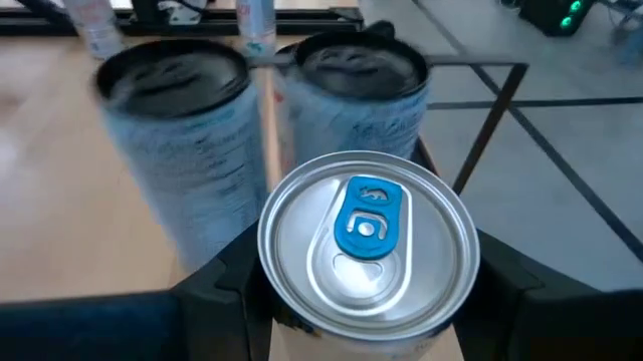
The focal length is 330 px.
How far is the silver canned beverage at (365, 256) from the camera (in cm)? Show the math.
Physical size ~ 5.3 cm
Edges: (260, 256), (479, 256)
Size in the image = 479 - 260 = 219 px
Depth = focal length * physical size / size in the image = 330 * 5.3 / 219 = 8.0 cm
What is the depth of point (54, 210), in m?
0.315
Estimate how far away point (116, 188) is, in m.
0.337
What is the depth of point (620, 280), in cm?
119.3
